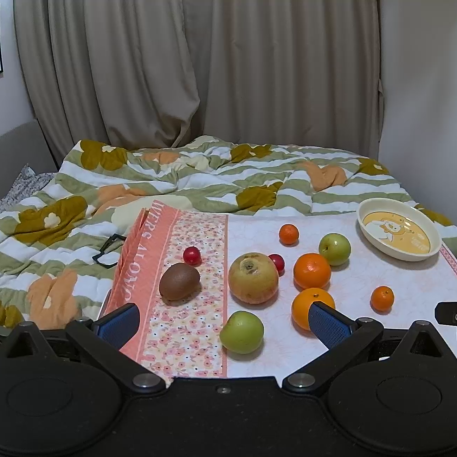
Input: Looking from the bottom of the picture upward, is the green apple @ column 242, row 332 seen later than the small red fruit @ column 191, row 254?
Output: no
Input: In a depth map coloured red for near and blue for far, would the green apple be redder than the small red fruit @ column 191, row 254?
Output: yes
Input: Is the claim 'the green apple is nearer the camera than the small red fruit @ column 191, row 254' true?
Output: yes
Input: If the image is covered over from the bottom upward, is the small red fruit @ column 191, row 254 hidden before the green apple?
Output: no
